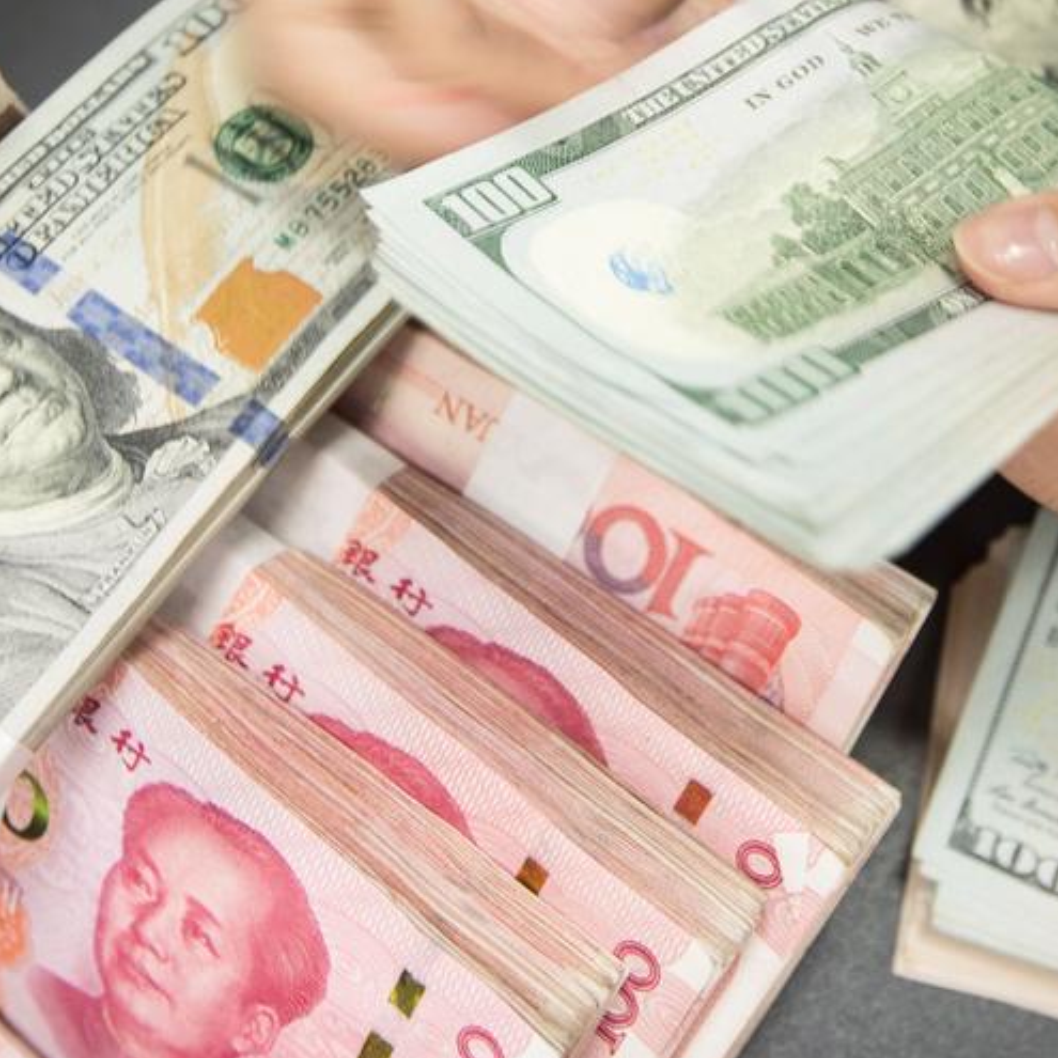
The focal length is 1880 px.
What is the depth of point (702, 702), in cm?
25.3
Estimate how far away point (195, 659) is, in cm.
25.4
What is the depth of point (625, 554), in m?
0.267
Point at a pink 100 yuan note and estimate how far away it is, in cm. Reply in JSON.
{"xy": [644, 537], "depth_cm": 26.5}
